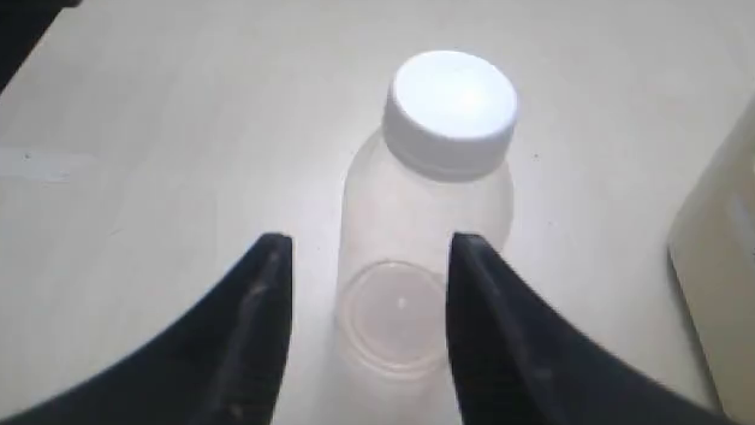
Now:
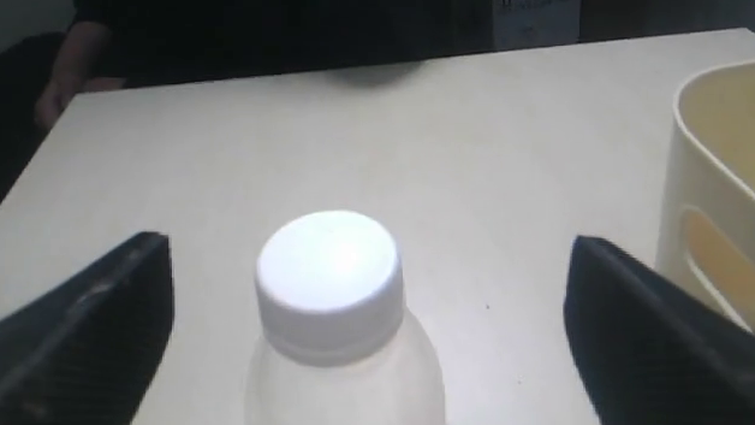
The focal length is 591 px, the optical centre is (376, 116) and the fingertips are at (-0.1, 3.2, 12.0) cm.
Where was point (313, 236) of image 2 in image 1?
[442, 71]
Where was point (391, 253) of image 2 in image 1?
[511, 104]
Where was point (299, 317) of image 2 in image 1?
[423, 135]
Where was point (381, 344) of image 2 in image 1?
[482, 175]
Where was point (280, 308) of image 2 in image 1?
[409, 125]
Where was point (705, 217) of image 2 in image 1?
out of view
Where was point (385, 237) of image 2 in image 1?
[507, 89]
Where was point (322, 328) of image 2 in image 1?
[441, 149]
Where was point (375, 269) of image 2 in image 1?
[496, 115]
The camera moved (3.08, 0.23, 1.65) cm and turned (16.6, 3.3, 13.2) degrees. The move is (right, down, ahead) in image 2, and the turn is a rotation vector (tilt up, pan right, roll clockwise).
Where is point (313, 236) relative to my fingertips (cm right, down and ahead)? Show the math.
Match in image 1: (442, 71)
Lens distortion: small
Corrected for the turn = (442, 71) rotated by (-16.6, -3.3, -13.2) degrees = (416, 232)
Shift in x = 416 - 313 = 103 px
Pixels from centre = 416 - 376 = 40 px
Depth = (focal length * move right - pixels from centre * move ahead) / shift = (591 * 3.08 - 40 * 1.65) / 103 = (1820.28 - 66) / 103 = 1754.28 / 103 = 17.0 cm
Right of the camera = (x - centre x) * depth / focal length = (313 - 376) * 17.0 / 591 = -1.8 cm
Down from the camera = (y - centre y) * depth / focal length = (236 - 116) * 17.0 / 591 = 3.5 cm
Offset = (right, down, depth) - fingertips = (-1.8, 3.5, 17.0) - (-0.1, 3.2, 12.0) = (-1.7, 0.3, 5.0) cm
Between the fingers? no
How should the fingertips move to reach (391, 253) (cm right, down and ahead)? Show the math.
Match in image 1: (511, 104)
Lens distortion: small
Corrected for the turn = (511, 104) rotated by (-16.6, -3.3, -13.2) degrees = (493, 249)
Shift in x = 493 - 391 = 102 px
Pixels from centre = 493 - 376 = 117 px
Depth = (focal length * move right - pixels from centre * move ahead) / shift = (591 * 3.08 - 117 * 1.65) / 102 = (1820.28 - 193.05) / 102 = 1627.23 / 102 = 16.0 cm
Right of the camera = (x - centre x) * depth / focal length = (391 - 376) * 16.0 / 591 = 0.4 cm
Down from the camera = (y - centre y) * depth / focal length = (253 - 116) * 16.0 / 591 = 3.7 cm
Offset = (right, down, depth) - fingertips = (0.4, 3.7, 16.0) - (-0.1, 3.2, 12.0) = (0.5, 0.5, 4.0) cm
Between the fingers? no
